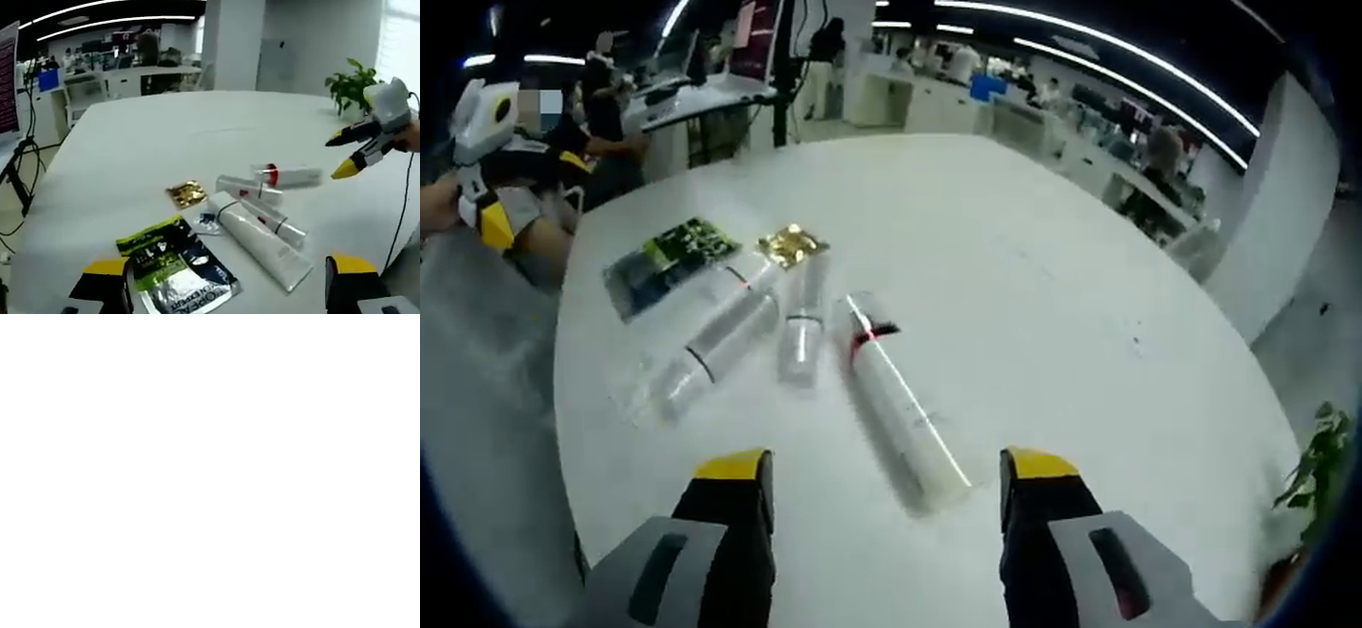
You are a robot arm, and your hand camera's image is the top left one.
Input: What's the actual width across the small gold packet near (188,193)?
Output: roughly 6.4 cm
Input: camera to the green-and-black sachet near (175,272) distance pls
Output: roughly 23.0 cm
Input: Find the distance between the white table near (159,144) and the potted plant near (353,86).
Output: roughly 95.3 cm
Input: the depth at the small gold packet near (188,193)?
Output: roughly 37.2 cm
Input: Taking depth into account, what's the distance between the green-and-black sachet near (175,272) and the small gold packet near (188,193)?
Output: roughly 16.8 cm
